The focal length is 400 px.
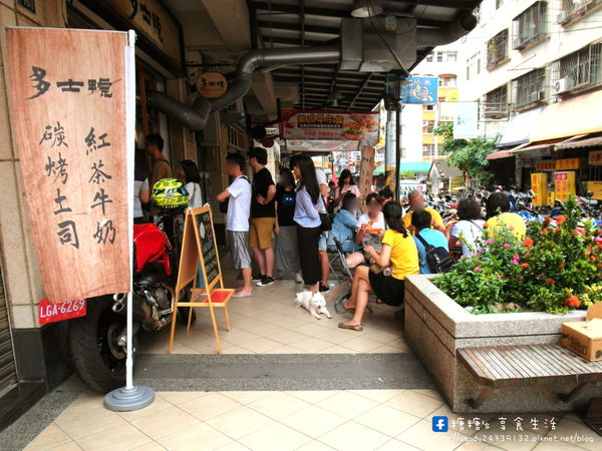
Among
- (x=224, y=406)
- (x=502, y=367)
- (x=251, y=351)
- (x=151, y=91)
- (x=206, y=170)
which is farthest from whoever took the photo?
(x=206, y=170)

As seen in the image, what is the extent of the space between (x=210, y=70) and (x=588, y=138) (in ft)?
41.8

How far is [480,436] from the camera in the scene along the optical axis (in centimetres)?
256

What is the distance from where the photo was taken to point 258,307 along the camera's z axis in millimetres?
5180

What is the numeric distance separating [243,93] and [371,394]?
583 centimetres

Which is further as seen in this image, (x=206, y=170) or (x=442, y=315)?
(x=206, y=170)

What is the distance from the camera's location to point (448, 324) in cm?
282

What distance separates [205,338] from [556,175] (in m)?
13.2

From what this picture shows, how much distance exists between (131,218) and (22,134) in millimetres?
804

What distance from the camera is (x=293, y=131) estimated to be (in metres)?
10.2

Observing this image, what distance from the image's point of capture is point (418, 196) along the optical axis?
5312 mm

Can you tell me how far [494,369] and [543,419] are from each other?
74 centimetres

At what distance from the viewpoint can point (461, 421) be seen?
2.71 meters

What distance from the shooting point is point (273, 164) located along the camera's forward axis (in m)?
21.7

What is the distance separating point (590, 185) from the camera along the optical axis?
14.0 metres

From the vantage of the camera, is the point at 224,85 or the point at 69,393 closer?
the point at 69,393

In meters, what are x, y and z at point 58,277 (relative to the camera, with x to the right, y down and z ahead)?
(-1.55, 0.33, 2.57)

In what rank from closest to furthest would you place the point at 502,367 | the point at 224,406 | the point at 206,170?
1. the point at 502,367
2. the point at 224,406
3. the point at 206,170

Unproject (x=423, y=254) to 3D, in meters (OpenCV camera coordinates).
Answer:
(1.34, 0.31, 4.37)

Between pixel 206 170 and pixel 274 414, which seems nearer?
pixel 274 414

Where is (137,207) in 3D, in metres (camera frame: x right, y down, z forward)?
(-1.91, -0.21, 4.71)

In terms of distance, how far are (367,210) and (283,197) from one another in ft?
4.16

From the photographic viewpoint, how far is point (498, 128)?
22.3 m
